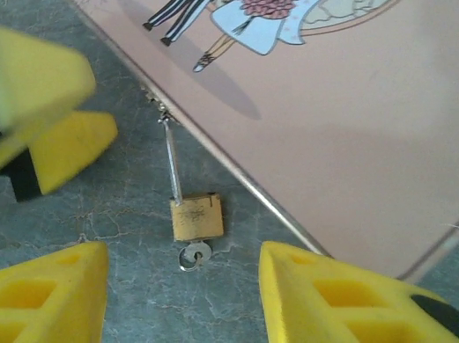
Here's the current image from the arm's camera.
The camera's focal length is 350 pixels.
Operator: The pink tin located at (x=321, y=115) moves left: farther from gripper? Answer yes or no.
Robot: No
Operator: Reply with right or left: which side of the pink tin located at (x=321, y=115) is the small brass padlock on in the image?
Robot: left
Operator: Going from the key located at (x=195, y=255) to the pink tin located at (x=321, y=115), what are the camera-frame left/right, up/down and forward/back distances? I need it in inches.
Robot: right 1.8, up 3.3, back 3.2
Operator: Does moving the gripper forward 2 inches result in the fingertips passing the small brass padlock? Answer yes or no.
Robot: No
Operator: In the picture, does the path from the small brass padlock to the pink tin located at (x=321, y=115) go down or up?
Robot: up
